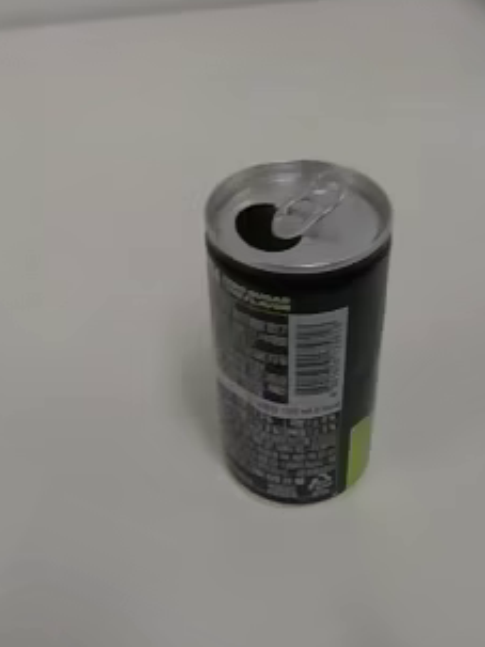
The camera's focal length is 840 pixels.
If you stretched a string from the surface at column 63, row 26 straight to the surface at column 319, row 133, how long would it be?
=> Estimated: 0.228 m.
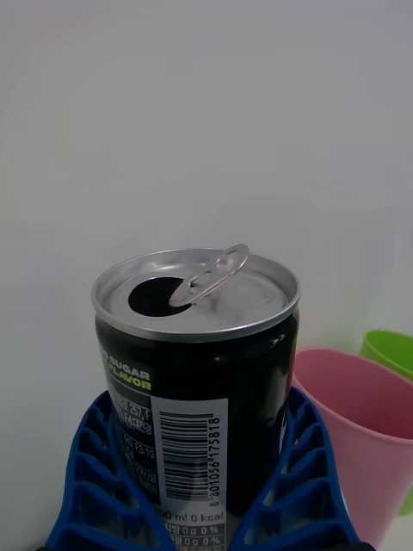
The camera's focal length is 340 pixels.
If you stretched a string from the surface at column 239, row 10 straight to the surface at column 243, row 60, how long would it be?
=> Estimated: 0.037 m.
